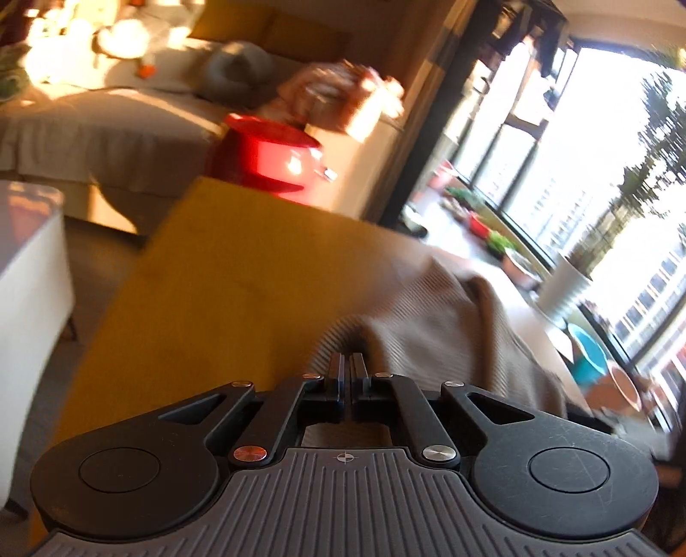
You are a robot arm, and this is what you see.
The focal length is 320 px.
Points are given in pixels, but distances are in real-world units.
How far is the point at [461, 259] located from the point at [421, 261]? About 111 mm.
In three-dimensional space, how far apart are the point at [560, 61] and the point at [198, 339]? About 3283 mm.
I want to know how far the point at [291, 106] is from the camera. About 833 mm.
